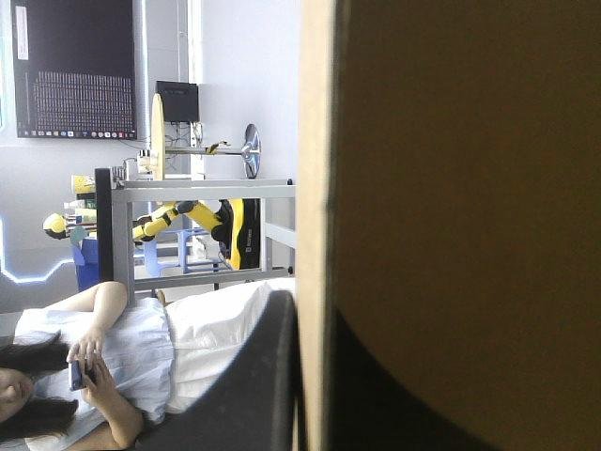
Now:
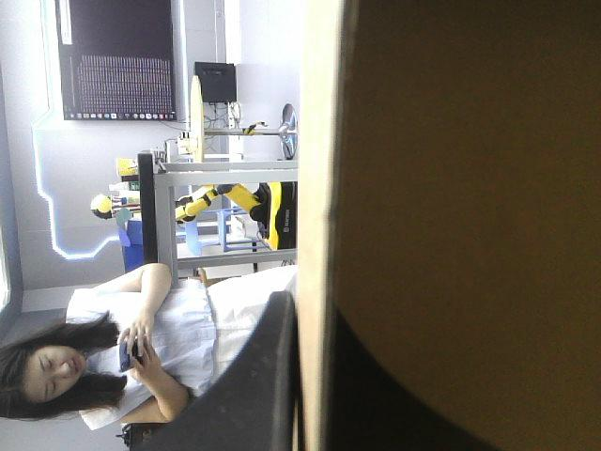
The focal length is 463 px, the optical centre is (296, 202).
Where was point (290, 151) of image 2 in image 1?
[253, 171]
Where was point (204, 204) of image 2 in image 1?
[164, 223]
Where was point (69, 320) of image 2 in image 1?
[16, 341]
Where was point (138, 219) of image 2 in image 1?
[94, 238]
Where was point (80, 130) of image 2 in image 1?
[34, 147]
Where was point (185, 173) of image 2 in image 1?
[144, 189]
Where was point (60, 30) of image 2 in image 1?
[16, 45]
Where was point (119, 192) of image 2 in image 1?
[74, 210]
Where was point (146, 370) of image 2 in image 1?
[99, 391]
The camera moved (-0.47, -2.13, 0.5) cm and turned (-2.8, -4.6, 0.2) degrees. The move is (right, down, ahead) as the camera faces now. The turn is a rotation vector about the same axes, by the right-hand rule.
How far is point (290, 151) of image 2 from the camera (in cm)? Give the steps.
Same point in image 1: (253, 171)
Lens distortion: small
Without the rotation = (253, 171) rotated by (2.8, 4.6, -0.2) degrees = (290, 148)
Disparity in y = 148 - 151 = -3 px, too small to triangulate
Depth ~ 358.0 cm
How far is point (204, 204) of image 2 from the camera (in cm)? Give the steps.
Same point in image 1: (164, 223)
Lens distortion: small
Without the rotation = (164, 223) rotated by (2.8, 4.6, -0.2) degrees = (204, 201)
Disparity in y = 201 - 204 = -3 px, too small to triangulate
Depth ~ 347.1 cm
